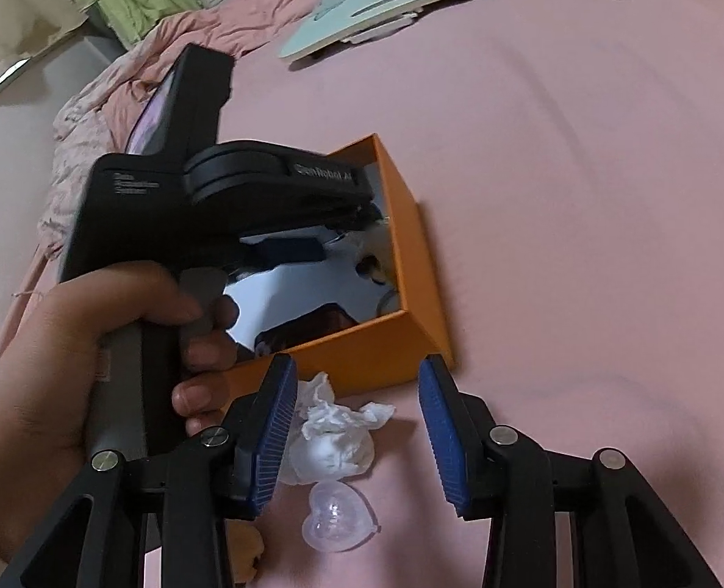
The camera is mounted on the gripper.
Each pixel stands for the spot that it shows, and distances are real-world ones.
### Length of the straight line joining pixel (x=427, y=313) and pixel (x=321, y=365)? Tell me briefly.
I'd say 5.4 centimetres.

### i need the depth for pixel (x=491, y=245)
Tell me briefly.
Approximately 20.4 centimetres.

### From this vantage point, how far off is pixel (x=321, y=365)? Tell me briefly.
It's about 17.0 centimetres away.

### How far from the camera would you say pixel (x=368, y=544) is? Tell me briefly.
The depth is 15.4 centimetres.

